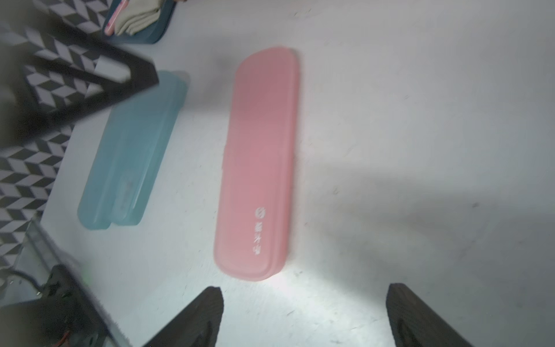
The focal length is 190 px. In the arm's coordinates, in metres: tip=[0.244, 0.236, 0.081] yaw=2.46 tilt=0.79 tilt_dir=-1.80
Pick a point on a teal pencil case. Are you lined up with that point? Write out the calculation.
Teal pencil case: pixel (141, 121)
Where the gripper would land, going straight down: (329, 267)
Offset right in the picture ≈ -0.274 m
Offset up in the picture ≈ 0.172 m
Picture right, in the arm's axes = (cos(yaw), sin(yaw)) = (cos(2.46), sin(2.46)) = (-0.777, 0.630)
Picture up, in the arm's axes = (-sin(yaw), cos(yaw)) = (-0.630, -0.777)
Move = offset right * picture right + offset up * picture up = -0.274 * (-0.777, 0.630) + 0.172 * (-0.630, -0.777) = (0.105, -0.306) m
Target = tip + move = (0.244, 0.236) + (0.105, -0.306) = (0.349, -0.070) m
Distance to move = sqrt(0.105^2 + (-0.306)^2) = 0.324 m
Lined up (within 0.02 m)? 0.324 >= 0.02, so no
